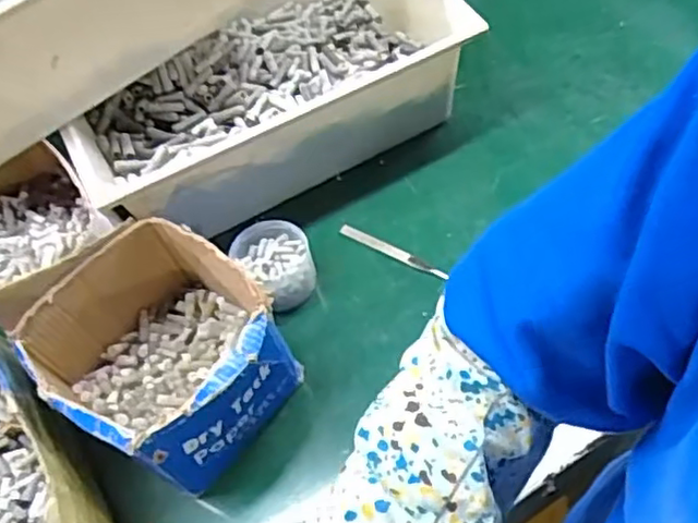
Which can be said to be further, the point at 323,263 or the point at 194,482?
the point at 323,263

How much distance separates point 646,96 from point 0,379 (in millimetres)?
610

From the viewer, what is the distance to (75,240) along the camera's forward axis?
0.58 m

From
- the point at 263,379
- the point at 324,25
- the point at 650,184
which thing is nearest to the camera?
the point at 650,184

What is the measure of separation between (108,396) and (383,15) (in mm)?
480

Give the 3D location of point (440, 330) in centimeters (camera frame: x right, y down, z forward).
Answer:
(4.1, 3.1, 31.0)

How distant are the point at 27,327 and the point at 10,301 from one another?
40mm

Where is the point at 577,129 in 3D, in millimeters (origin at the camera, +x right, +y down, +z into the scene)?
(226, -132, 673)

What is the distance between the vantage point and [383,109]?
63.3 cm

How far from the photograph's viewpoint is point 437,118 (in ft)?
2.27

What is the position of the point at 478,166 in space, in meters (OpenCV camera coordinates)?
(0.125, -0.093, 0.668)

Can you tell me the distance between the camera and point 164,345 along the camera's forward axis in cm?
58.6

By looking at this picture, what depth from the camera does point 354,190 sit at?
27.24 inches

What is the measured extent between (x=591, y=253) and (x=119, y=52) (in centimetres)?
46.9

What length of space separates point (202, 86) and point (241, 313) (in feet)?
0.80

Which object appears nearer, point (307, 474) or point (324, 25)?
point (307, 474)

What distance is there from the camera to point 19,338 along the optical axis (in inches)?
19.86

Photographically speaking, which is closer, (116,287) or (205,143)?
(116,287)

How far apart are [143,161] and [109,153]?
43mm

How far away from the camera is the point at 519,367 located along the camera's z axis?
0.925ft

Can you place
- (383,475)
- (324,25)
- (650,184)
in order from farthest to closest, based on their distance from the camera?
(324,25), (383,475), (650,184)

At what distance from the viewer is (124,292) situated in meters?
0.56

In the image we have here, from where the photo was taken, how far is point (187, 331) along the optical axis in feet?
1.90
